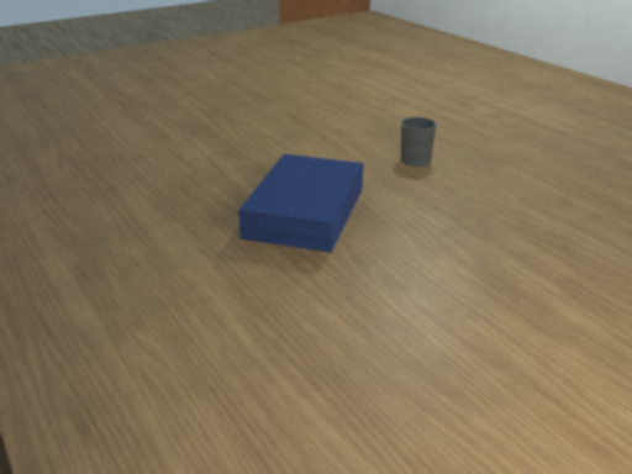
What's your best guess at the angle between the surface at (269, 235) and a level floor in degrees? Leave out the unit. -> 90
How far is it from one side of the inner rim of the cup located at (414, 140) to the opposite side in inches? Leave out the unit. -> 1.8
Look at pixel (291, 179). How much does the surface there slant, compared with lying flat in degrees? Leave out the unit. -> 0
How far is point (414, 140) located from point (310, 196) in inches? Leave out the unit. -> 8.8
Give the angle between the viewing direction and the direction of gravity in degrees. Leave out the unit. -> 59
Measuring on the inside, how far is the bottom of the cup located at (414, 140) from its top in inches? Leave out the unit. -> 2.1
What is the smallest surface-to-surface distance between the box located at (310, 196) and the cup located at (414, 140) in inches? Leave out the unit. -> 4.1
